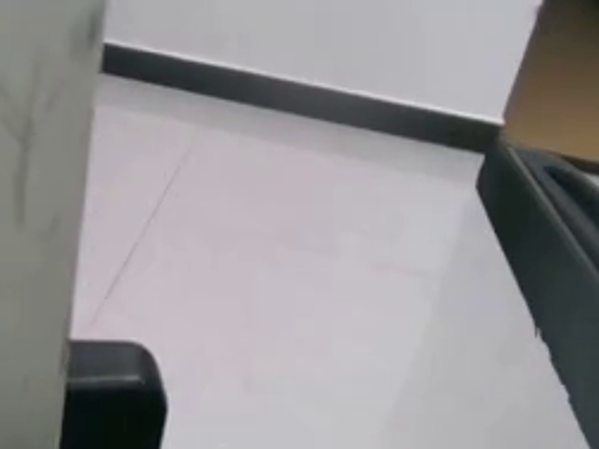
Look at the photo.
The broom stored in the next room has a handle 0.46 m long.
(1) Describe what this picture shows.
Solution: A tilted view of a pale floor meeting a white wall with a dark strip along its base, with dark parts at the lower left and right, a greyish upright surface on the left and a brown object in the top right corner.
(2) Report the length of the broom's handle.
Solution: The broom's handle is 0.46 m long.
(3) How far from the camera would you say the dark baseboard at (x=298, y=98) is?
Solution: 1.63 m
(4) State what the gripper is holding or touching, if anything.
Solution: The gripper doesn't appear to be holding anything.
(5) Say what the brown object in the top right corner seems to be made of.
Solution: Cardboard, it seems
